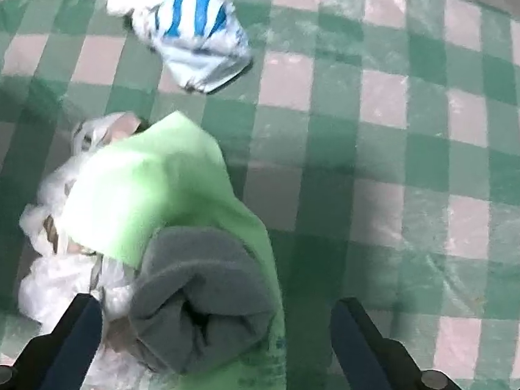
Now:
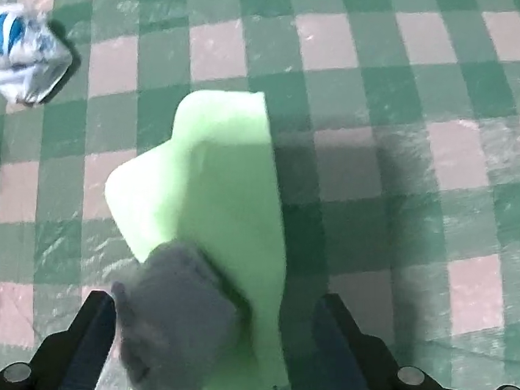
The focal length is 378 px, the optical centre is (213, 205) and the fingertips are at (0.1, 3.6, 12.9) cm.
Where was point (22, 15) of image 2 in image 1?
[224, 1]
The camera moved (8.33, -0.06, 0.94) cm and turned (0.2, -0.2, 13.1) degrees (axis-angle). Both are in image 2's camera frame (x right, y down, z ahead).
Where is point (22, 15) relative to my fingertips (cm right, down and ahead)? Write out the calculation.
Match in image 1: (224, 1)
Lens distortion: too large to triangulate
Depth ≈ 16.1 cm
Right of the camera ≈ -10.0 cm
Down from the camera ≈ -10.0 cm
From the fingertips = (right, down, depth) - fingertips = (-10.0, -10.0, 16.1) - (0.1, 3.6, 12.9) = (-10.1, -13.6, 3.2) cm
Between the fingers? no
